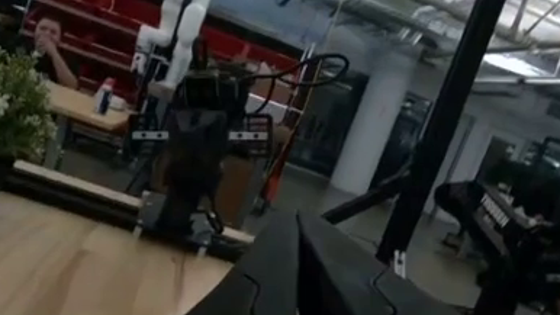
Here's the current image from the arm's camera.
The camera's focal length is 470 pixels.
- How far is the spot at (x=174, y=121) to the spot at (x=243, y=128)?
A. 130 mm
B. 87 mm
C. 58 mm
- B. 87 mm
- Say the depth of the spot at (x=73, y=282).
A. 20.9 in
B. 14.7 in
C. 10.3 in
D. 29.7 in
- A. 20.9 in
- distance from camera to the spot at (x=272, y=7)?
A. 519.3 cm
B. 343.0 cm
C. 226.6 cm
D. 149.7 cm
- A. 519.3 cm
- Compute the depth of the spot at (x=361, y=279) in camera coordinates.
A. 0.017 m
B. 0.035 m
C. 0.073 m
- C. 0.073 m
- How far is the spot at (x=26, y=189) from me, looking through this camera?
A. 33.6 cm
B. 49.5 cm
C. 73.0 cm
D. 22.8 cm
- C. 73.0 cm
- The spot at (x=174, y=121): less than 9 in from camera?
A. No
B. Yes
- A. No
